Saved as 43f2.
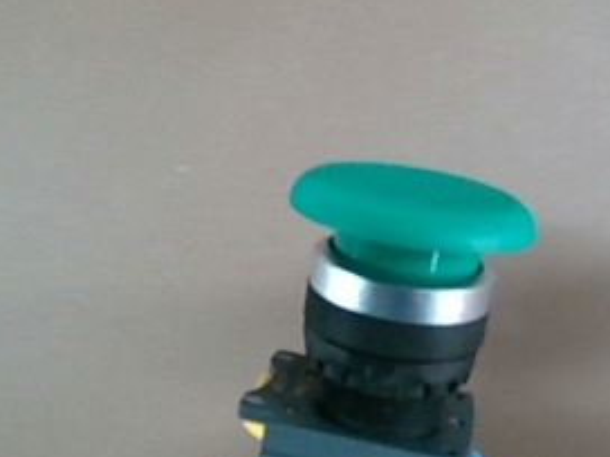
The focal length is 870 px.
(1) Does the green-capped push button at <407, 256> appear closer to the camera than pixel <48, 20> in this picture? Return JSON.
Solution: {"answer": true}
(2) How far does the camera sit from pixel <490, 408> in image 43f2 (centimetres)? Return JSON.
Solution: {"answer_cm": 28.3}
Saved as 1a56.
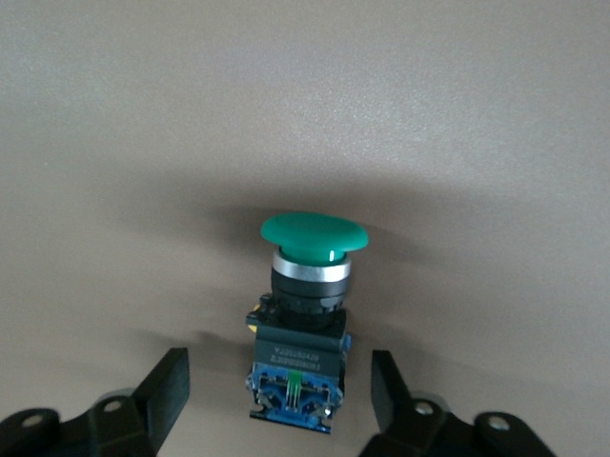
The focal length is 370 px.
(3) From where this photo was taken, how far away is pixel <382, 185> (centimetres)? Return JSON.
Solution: {"answer_cm": 14.8}
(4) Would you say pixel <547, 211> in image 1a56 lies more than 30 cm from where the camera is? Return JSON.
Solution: {"answer": false}
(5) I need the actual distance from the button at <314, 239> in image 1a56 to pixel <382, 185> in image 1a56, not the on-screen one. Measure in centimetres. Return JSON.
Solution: {"answer_cm": 4.2}
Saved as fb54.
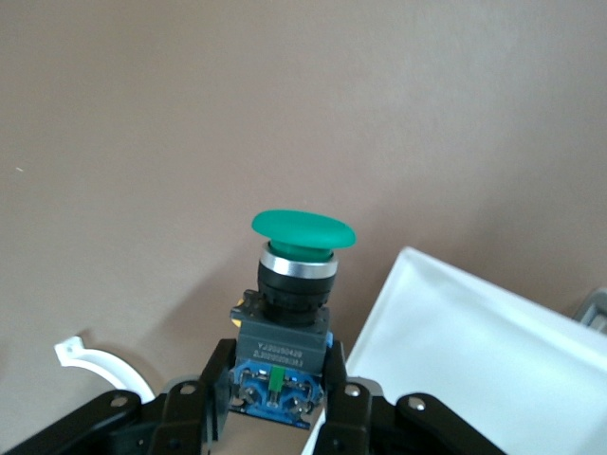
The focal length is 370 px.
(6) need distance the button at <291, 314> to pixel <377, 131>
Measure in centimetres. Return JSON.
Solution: {"answer_cm": 20.0}
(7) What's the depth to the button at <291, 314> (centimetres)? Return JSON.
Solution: {"answer_cm": 13.5}
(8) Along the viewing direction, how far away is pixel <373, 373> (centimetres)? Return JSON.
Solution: {"answer_cm": 24.3}
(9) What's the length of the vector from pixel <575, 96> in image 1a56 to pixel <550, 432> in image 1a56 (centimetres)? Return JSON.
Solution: {"answer_cm": 13.6}
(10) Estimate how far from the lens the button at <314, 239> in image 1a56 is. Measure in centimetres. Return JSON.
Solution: {"answer_cm": 12.5}
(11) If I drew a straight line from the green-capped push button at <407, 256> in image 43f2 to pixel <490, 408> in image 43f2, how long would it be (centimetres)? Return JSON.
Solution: {"answer_cm": 16.5}
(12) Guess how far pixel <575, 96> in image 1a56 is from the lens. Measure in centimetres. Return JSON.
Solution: {"answer_cm": 13.3}
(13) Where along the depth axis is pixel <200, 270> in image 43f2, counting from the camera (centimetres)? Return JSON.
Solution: {"answer_cm": 32.1}
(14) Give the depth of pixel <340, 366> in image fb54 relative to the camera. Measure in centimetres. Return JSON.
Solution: {"answer_cm": 13.4}
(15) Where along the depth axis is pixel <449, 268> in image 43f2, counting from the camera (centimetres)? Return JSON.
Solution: {"answer_cm": 13.4}
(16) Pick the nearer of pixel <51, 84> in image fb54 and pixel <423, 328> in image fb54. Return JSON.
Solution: {"answer": "pixel <423, 328> in image fb54"}
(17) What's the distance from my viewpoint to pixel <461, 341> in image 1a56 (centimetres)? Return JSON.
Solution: {"answer_cm": 15.3}
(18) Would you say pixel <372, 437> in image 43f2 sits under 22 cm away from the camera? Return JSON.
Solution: {"answer": true}
